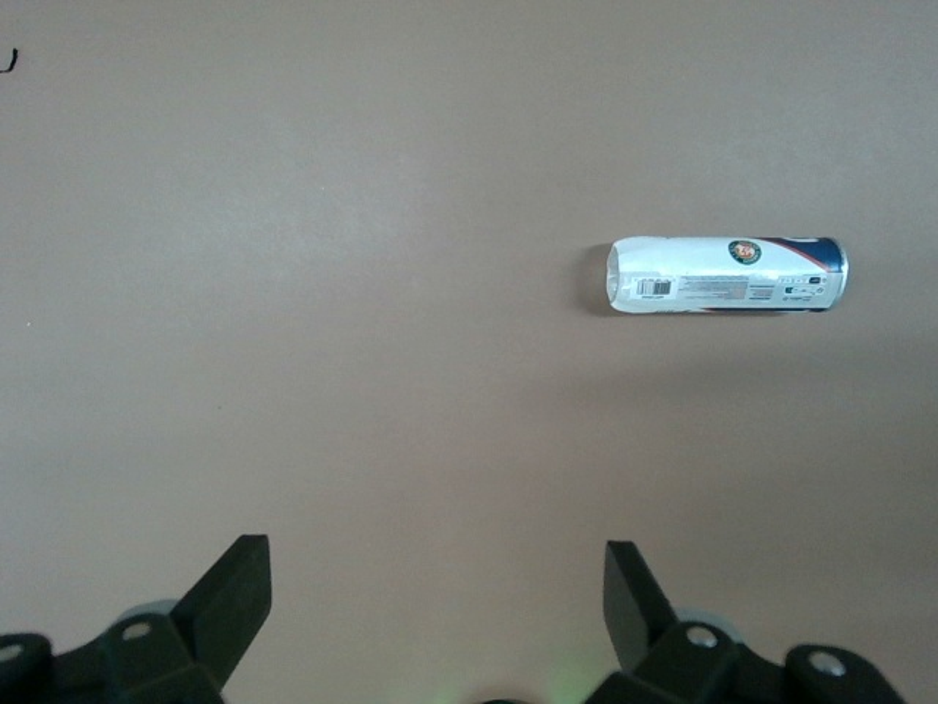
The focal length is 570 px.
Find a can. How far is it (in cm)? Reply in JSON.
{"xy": [727, 276], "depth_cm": 52.9}
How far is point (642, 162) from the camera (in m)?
0.584
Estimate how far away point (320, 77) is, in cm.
57.5
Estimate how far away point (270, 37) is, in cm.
57.0
